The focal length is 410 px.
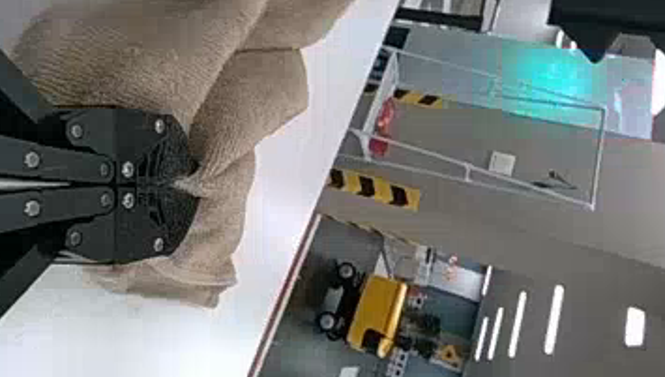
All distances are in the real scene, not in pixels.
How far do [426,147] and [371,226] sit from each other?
781 millimetres

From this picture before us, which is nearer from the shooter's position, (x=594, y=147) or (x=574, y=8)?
(x=574, y=8)

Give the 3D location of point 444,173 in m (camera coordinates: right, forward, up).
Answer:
(0.614, 2.215, 0.082)

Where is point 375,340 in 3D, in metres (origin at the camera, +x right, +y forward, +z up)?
(0.411, 3.876, -1.441)

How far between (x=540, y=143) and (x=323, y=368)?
381.5 cm

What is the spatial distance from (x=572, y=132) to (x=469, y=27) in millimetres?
825

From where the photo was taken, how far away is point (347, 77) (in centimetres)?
62.5

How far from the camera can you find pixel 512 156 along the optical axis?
2206 millimetres

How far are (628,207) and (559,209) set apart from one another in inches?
12.57

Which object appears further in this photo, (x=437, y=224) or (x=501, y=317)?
(x=501, y=317)

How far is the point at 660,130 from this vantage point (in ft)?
14.29

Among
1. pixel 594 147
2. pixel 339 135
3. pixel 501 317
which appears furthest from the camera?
pixel 501 317

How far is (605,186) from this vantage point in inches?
80.47

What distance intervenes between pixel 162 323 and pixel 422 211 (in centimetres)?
198.9

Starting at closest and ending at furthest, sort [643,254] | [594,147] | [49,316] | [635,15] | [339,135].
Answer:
1. [49,316]
2. [339,135]
3. [635,15]
4. [643,254]
5. [594,147]

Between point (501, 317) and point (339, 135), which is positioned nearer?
point (339, 135)

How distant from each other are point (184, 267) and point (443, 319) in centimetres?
1361.6

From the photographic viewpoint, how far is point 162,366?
14.48 inches

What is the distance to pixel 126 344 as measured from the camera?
317 mm

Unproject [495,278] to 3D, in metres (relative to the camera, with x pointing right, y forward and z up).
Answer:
(4.562, 11.345, -2.514)

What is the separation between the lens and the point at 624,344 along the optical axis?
141.17 inches

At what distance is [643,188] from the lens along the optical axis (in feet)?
6.58

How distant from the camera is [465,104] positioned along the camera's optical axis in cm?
240.2
